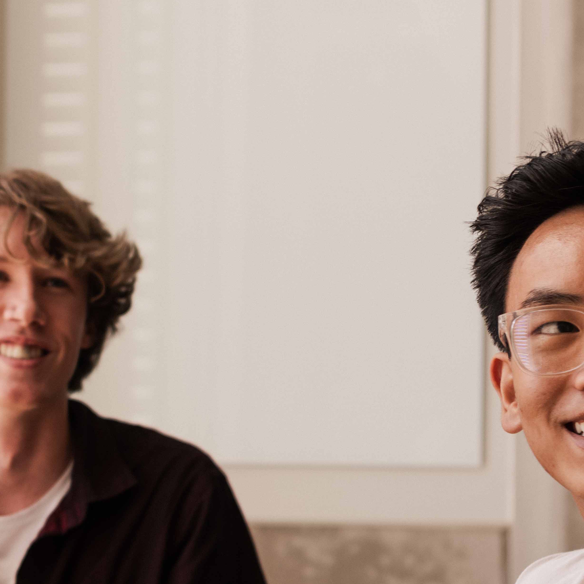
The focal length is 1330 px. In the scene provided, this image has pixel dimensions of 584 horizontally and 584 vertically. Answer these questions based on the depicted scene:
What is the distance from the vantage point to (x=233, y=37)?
3049 millimetres

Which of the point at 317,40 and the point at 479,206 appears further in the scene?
the point at 317,40

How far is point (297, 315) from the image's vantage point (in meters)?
3.00

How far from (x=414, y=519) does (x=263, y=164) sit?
86 centimetres

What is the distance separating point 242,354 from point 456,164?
64 cm

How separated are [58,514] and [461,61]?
156 centimetres

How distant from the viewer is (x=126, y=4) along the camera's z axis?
121 inches

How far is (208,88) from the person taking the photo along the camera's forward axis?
304 centimetres

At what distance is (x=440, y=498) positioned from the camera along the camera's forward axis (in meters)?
2.91

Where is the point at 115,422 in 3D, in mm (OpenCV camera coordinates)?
(-274, 202, 2041)

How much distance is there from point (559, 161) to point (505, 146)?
5.99 ft

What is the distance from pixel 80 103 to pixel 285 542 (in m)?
1.10

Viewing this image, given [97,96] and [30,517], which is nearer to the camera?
[30,517]

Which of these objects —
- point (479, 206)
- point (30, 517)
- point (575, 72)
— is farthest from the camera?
point (575, 72)

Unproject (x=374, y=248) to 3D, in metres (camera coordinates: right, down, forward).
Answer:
(0.18, -0.10, 2.99)

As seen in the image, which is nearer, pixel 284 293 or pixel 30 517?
pixel 30 517

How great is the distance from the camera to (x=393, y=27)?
3.04 m

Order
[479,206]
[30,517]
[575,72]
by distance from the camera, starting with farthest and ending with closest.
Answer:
[575,72] → [30,517] → [479,206]

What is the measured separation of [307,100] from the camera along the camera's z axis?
9.94 ft

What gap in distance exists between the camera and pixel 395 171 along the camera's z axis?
118 inches

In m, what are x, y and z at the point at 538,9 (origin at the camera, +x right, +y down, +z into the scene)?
(0.53, -0.61, 2.94)

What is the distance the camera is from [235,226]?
119 inches

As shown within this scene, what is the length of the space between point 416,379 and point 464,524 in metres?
0.34
